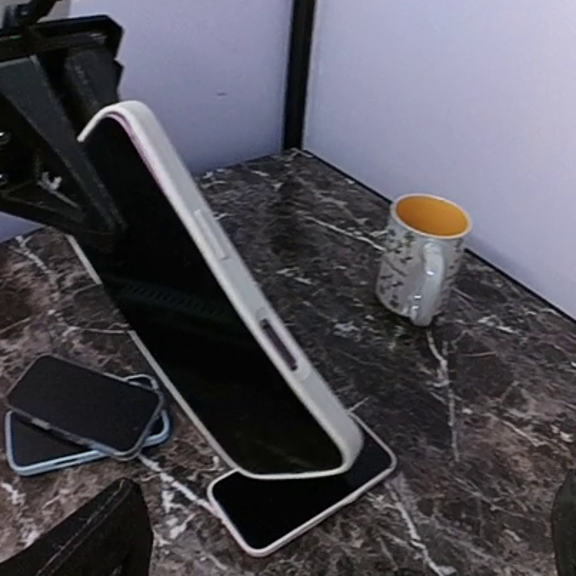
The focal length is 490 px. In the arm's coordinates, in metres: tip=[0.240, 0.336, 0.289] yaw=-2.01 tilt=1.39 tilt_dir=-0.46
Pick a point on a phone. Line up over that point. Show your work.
Phone: at (99, 412)
Where the gripper would land: below the picture
Error right in the picture ≈ -0.186 m
Error up in the picture ≈ 0.181 m
Picture right, in the arm's axes = (cos(yaw), sin(yaw)) = (cos(-2.01), sin(-2.01)) = (-0.425, -0.905)
Picture up, in the arm's axes = (-sin(yaw), cos(yaw)) = (0.905, -0.425)
Move = error right * picture right + error up * picture up = -0.186 * (-0.425, -0.905) + 0.181 * (0.905, -0.425) = (0.243, 0.091) m
New position = tip + move = (0.240, 0.336) + (0.243, 0.091) = (0.483, 0.427) m
Distance to move = sqrt(0.243^2 + 0.091^2) = 0.259 m
Lined up to begin with (within 0.02 m)? 0.259 >= 0.02, so no
